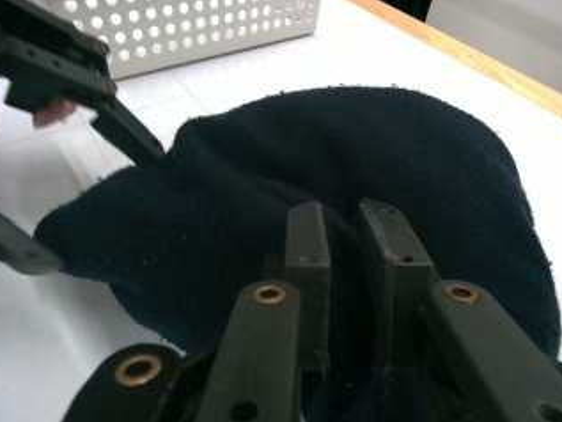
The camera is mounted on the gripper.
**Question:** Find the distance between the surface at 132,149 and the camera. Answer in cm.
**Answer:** 22.3

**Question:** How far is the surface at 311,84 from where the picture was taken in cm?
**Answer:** 38.1

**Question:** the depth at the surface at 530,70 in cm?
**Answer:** 148.1

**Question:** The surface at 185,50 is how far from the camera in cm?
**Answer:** 37.6

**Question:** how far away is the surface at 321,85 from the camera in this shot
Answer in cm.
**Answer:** 38.0

